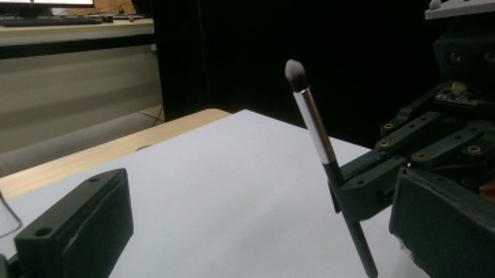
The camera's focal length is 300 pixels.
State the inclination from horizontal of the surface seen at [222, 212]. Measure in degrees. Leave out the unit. 0
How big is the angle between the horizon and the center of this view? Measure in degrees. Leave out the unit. 26
